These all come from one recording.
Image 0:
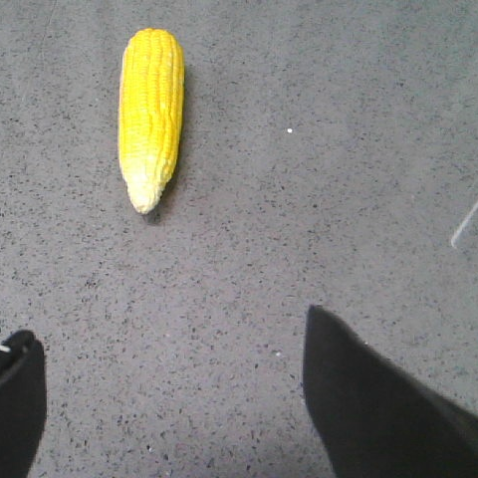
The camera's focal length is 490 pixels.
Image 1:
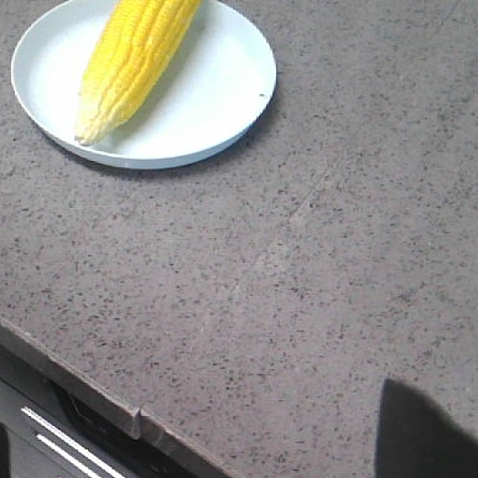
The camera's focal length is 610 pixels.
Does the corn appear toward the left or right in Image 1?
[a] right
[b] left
b
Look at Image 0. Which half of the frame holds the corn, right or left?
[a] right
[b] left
b
